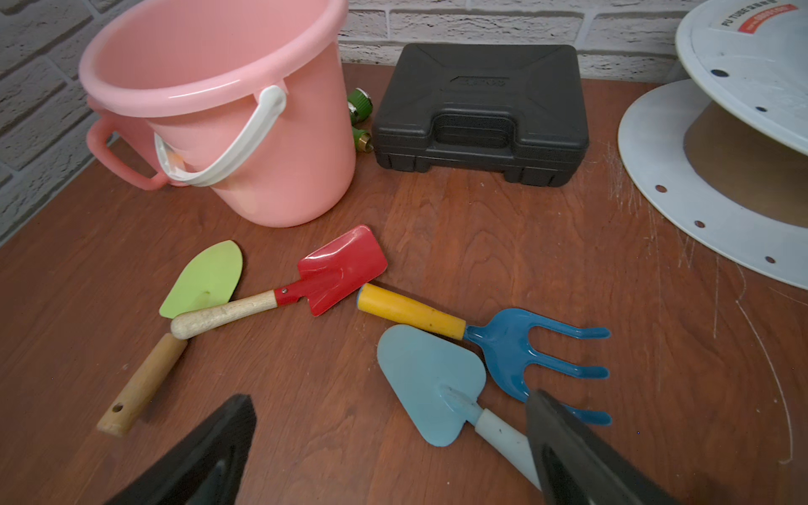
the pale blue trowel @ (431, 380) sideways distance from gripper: right by 3.2 centimeters
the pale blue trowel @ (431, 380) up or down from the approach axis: down
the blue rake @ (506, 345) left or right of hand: right
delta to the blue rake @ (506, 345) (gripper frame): right by 9.8 centimeters; down by 9.1 centimeters; forward by 12.3 centimeters
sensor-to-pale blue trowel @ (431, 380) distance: 24.2 centimeters
